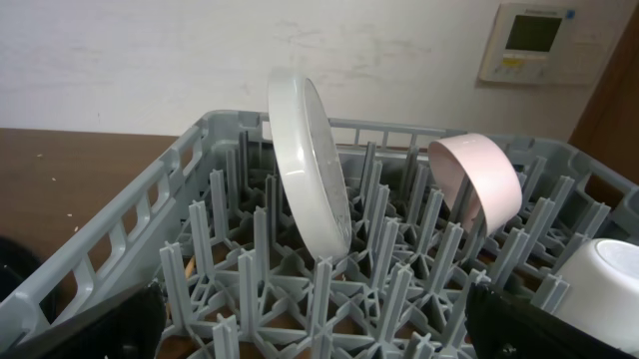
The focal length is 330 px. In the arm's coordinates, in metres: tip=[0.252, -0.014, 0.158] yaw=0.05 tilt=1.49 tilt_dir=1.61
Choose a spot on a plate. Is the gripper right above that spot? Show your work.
Plate: pixel (311, 171)
Where the gripper would land: below the picture
Offset right in the picture ~ -0.001 m
Offset up in the picture ~ 0.130 m
Picture right, in the arm's axes = (cos(yaw), sin(yaw)) = (cos(0.05), sin(0.05)) = (0.999, 0.050)
Picture up, in the arm's axes = (-sin(yaw), cos(yaw)) = (-0.050, 0.999)
Move = offset right * picture right + offset up * picture up = -0.001 * (0.999, 0.050) + 0.130 * (-0.050, 0.999) = (-0.007, 0.130) m
Target = tip + move = (0.252, -0.014) + (-0.007, 0.130) = (0.245, 0.116) m
Length of the move = sqrt((-0.007)**2 + 0.130**2) = 0.130 m
Lined up (within 0.02 m)? 0.130 >= 0.02, so no
